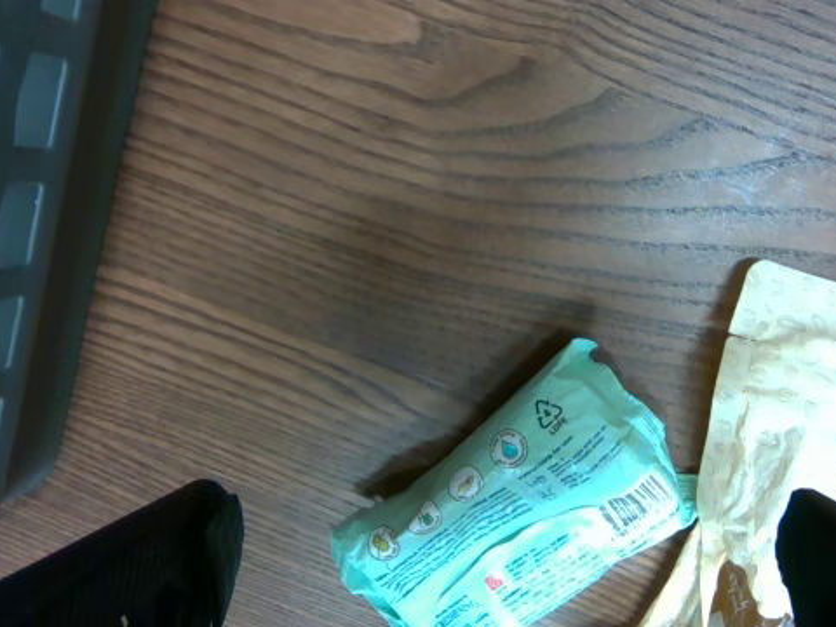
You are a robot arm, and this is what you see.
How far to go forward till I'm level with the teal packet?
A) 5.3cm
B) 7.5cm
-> B)
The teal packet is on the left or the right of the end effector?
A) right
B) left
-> A)
